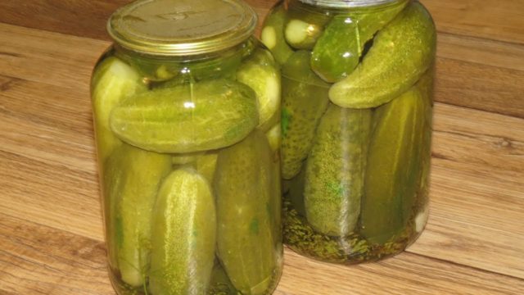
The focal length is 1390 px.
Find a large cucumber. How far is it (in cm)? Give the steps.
Location: (394, 167)
Edge pixels: (379, 242), (408, 90)
Apparent span = √((408 − 379)² + (242 − 90)²) = 155 px
Physical span ≈ 10.6 cm
Depth = focal length × physical span / apparent span = 1390 × 10.6 / 155 = 95.1 cm
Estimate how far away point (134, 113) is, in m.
0.863
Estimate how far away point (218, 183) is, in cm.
88.5
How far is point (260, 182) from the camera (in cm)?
90.5
